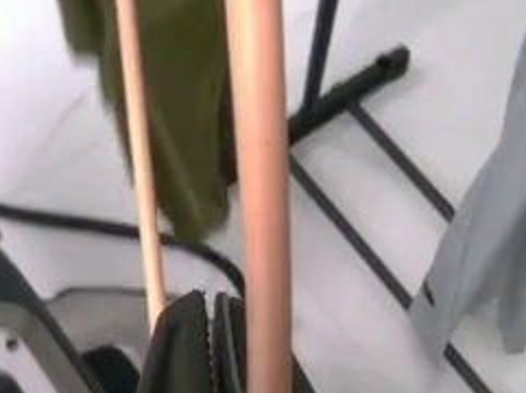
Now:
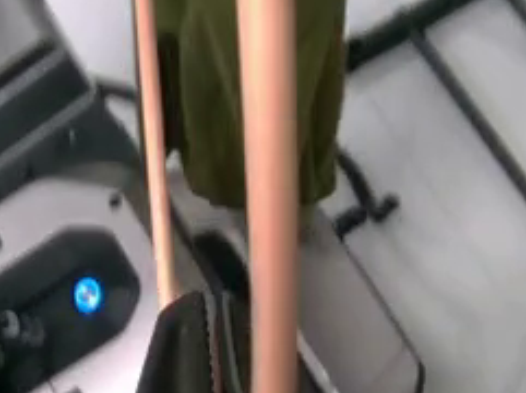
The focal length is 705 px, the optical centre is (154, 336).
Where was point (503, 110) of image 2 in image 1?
[364, 216]
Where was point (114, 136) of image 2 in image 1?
[6, 277]
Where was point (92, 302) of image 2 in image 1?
out of view
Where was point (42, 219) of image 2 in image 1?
out of view
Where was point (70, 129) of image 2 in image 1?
out of view
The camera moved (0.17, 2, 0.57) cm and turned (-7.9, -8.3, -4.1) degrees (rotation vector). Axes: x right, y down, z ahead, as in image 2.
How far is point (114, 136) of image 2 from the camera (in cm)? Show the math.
Match in image 1: (6, 277)
Lens distortion: small
With the camera's turn undone = (6, 277) rotated by (7.9, 8.3, 4.1) degrees = (116, 172)
Shift in y = 172 - 136 = 36 px
Pixels from centre = 172 - 336 = -164 px
Depth = (focal length * move down - pixels from centre * move ahead) / shift = (705 * 2 - (-164) * 0.57) / 36 = (1410 - (-93.48)) / 36 = 1503.48 / 36 = 41.8 cm
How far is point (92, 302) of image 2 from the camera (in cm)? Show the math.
Match in image 1: out of view, so can't triangulate
Depth by eye ~ 39.7 cm
